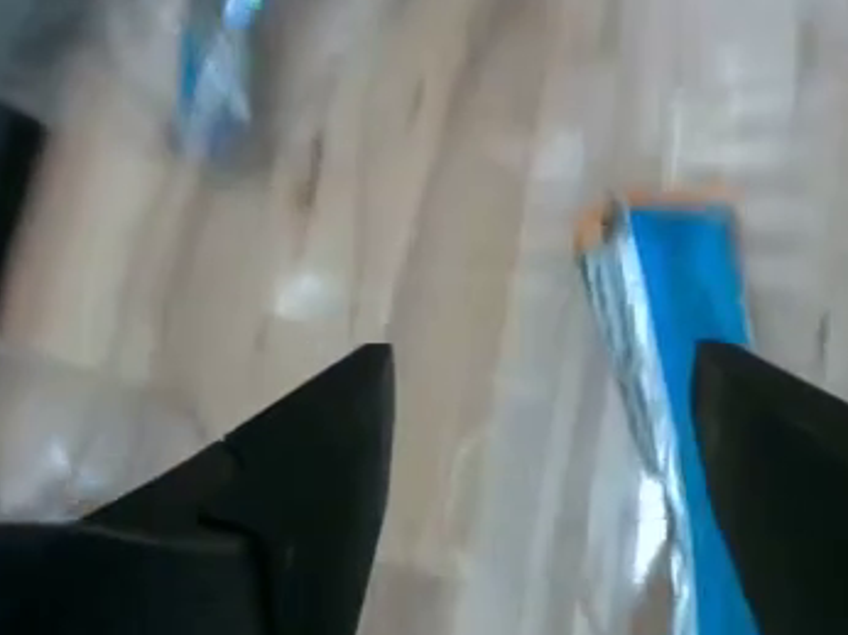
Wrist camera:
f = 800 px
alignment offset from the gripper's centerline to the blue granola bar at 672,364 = 36mm to the right, then 37mm down.
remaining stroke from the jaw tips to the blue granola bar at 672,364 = 72mm.
